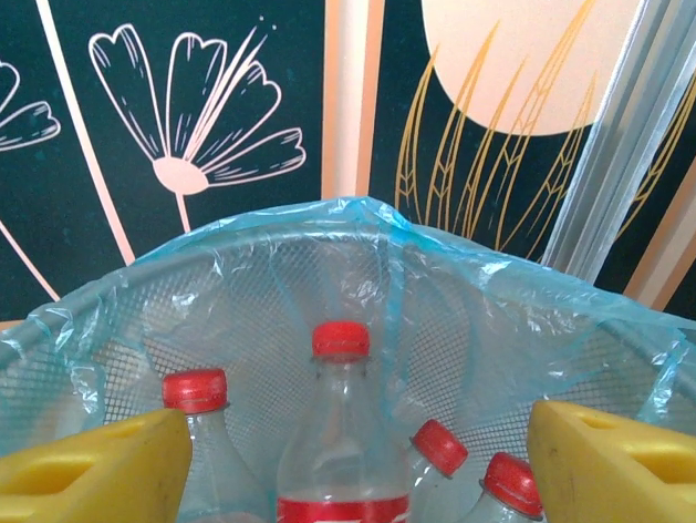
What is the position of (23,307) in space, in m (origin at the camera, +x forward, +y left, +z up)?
(0.388, 0.292, -0.041)

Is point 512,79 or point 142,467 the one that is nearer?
point 142,467

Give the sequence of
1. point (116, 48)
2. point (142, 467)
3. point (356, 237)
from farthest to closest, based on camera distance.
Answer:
point (116, 48) → point (356, 237) → point (142, 467)

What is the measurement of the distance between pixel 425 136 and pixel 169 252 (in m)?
0.26

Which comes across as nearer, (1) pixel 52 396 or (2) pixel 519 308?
(1) pixel 52 396

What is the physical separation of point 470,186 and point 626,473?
1.230 ft

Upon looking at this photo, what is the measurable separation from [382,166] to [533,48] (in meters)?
0.15

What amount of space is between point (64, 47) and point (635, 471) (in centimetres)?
36.2

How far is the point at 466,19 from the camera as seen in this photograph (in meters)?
0.33

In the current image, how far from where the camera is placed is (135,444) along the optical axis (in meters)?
0.07

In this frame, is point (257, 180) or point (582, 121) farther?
point (582, 121)

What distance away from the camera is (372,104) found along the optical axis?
35.0 centimetres

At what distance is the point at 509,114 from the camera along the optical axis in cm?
38.0

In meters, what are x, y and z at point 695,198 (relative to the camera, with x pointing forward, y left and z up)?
(0.355, -0.284, 0.051)

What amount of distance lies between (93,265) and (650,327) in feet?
1.31

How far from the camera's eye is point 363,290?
8.76 inches

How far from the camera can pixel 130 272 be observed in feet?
0.60

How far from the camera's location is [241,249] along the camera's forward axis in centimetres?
20.3

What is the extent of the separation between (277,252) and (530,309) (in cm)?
11.8

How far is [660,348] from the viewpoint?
0.534 feet

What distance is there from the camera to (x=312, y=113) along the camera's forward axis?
1.130 feet

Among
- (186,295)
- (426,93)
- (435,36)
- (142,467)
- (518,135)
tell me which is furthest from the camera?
(518,135)

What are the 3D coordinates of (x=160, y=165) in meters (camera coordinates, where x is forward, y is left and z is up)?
(0.343, 0.147, 0.075)
